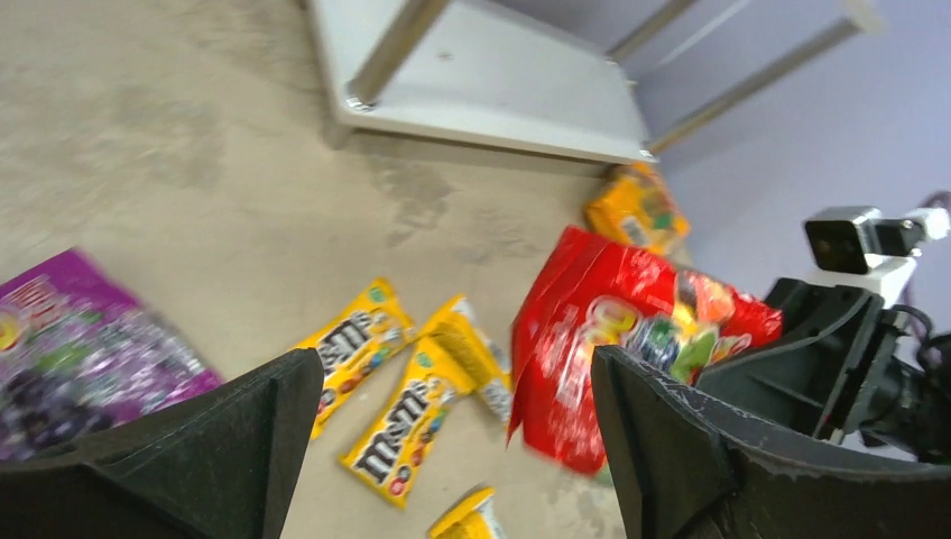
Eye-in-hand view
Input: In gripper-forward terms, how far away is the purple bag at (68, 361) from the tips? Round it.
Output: ~5 centimeters
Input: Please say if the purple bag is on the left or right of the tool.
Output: left
